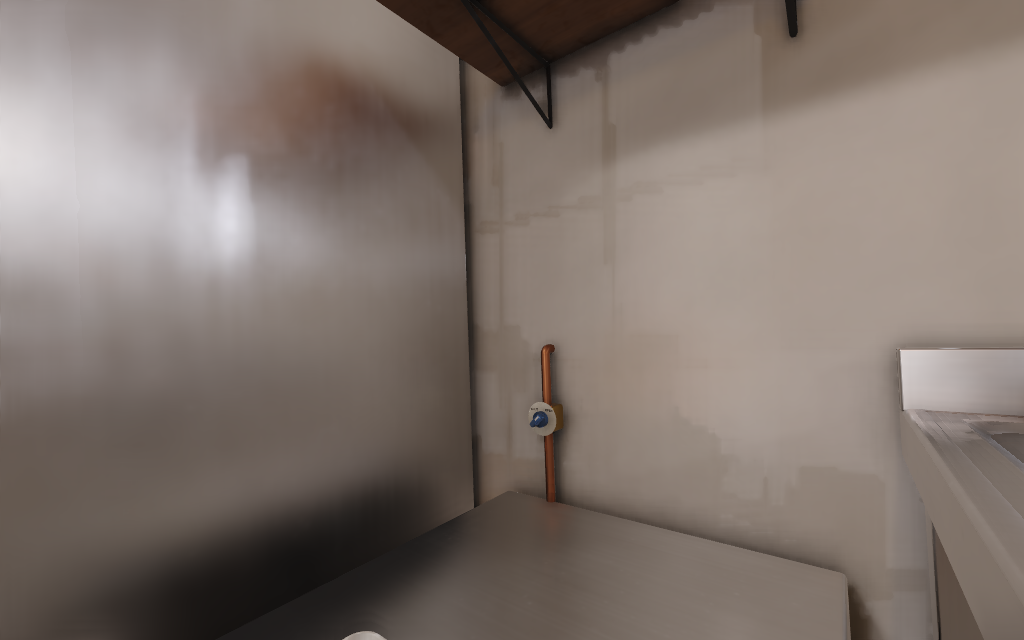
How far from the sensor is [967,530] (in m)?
0.197

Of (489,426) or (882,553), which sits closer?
(882,553)

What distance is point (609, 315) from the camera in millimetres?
638

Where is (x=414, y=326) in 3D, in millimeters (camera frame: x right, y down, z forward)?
(-158, 11, 695)

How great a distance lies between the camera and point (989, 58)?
0.404m

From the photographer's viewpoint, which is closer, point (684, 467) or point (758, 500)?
point (758, 500)

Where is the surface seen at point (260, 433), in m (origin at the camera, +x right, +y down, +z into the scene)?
(-0.297, 0.134, 0.506)

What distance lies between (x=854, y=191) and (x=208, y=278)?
71.1 centimetres

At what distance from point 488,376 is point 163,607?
0.503m

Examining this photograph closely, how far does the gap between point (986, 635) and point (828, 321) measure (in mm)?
363

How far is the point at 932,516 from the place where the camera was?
0.929ft

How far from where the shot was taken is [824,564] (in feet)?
1.575

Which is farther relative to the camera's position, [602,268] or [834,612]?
[602,268]

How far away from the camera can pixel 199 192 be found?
1.537 ft

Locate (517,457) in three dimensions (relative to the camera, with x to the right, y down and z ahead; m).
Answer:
(0.010, 0.238, 0.743)

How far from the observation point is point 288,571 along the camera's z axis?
0.523m

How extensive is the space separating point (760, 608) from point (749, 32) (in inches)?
25.17

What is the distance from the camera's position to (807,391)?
0.490 meters

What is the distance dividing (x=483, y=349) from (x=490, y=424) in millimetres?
137

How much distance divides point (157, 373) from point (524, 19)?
2.058ft

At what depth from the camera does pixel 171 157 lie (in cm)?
45.0

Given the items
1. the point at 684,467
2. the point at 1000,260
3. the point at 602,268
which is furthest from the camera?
the point at 602,268

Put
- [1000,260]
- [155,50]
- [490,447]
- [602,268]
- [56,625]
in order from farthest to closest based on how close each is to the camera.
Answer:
[490,447] → [602,268] → [155,50] → [1000,260] → [56,625]
